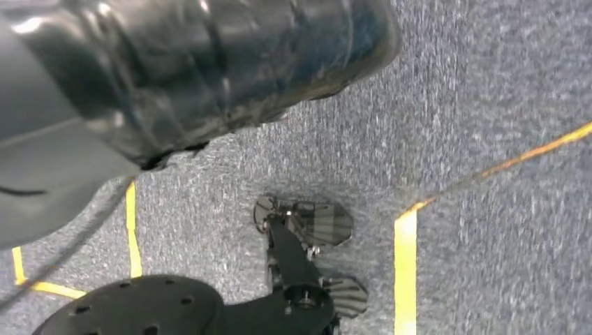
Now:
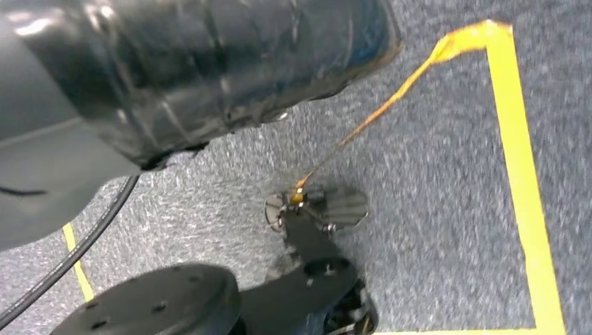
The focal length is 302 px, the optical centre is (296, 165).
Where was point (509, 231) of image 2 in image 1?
out of view
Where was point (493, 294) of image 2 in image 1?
out of view
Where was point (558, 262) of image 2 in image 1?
out of view
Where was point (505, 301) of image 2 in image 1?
out of view
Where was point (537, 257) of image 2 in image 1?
out of view
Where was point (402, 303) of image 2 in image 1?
out of view
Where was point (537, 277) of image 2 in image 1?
out of view
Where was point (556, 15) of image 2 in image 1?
out of view
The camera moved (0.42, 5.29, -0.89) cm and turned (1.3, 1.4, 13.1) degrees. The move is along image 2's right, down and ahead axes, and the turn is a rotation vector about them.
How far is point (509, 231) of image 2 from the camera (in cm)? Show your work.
Match in image 1: out of view, so can't triangulate
Depth ~ 22.5 cm
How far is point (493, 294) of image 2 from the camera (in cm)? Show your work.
Match in image 1: out of view, so can't triangulate
Depth ~ 23.5 cm
